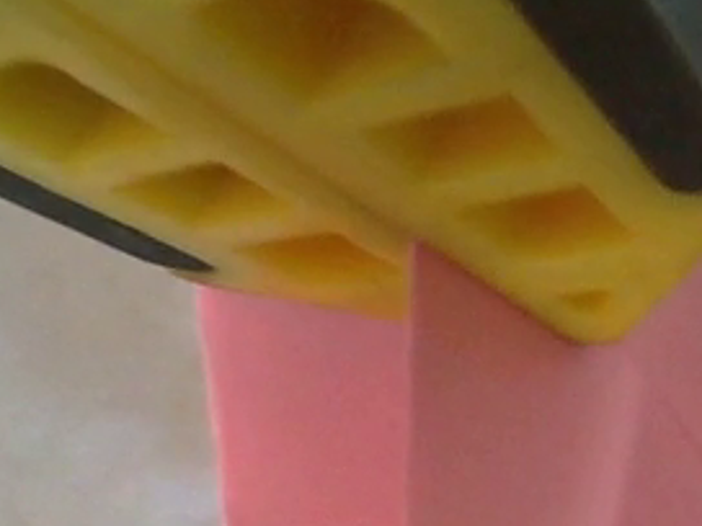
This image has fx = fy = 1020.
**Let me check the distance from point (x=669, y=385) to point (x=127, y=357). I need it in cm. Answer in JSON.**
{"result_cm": 7.2}

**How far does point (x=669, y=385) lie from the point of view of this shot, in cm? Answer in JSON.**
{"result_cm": 12.7}

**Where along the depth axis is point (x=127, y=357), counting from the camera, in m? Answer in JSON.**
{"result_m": 0.139}

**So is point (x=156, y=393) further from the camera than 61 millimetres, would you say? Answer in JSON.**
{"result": true}

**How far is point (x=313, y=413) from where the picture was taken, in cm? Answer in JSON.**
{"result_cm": 13.3}

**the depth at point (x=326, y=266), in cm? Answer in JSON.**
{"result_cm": 8.9}

